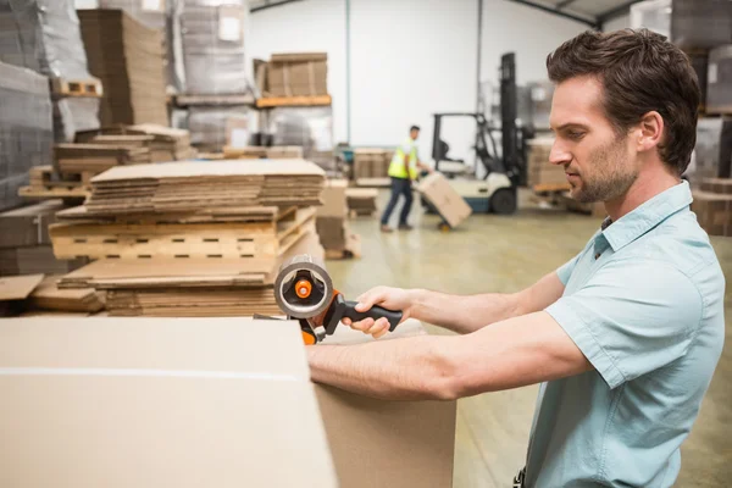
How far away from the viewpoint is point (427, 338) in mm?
1257

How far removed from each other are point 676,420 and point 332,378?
747 millimetres

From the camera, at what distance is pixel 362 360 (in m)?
1.21

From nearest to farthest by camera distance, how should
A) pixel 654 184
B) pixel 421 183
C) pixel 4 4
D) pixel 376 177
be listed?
pixel 654 184 < pixel 4 4 < pixel 421 183 < pixel 376 177

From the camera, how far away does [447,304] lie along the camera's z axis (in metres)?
1.84

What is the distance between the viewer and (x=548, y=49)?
17.5 metres

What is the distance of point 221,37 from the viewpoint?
294 inches

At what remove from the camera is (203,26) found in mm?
7398

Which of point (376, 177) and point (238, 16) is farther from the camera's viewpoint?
point (376, 177)

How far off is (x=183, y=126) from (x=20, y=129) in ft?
13.9

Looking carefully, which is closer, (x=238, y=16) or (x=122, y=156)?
(x=122, y=156)

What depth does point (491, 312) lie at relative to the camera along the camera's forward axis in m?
1.88

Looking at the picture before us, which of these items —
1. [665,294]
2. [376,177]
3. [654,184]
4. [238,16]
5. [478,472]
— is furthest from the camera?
[376,177]

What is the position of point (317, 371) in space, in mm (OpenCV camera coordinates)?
(-94, 249, 1218)

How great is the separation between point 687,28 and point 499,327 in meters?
3.89

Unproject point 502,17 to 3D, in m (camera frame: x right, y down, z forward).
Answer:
(3.80, -6.32, 17.44)

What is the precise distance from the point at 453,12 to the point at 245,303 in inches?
630

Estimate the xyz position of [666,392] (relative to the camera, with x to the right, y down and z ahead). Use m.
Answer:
(0.63, 0.31, 1.30)

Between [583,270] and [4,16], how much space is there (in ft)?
12.2

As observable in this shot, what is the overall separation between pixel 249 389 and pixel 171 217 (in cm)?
224

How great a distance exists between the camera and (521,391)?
3.85 metres

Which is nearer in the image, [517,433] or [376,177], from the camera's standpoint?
[517,433]

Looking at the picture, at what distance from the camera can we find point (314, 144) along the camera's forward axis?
8664mm
